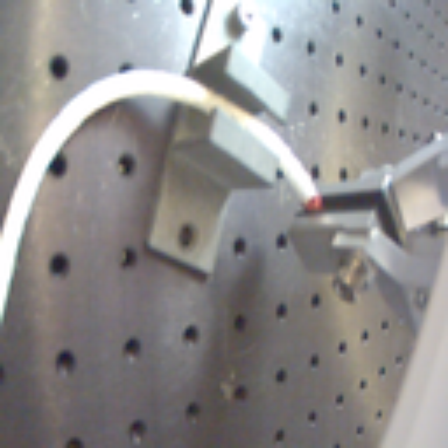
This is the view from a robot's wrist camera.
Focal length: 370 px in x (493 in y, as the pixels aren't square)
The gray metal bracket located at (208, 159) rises 1.1 inches from the table.
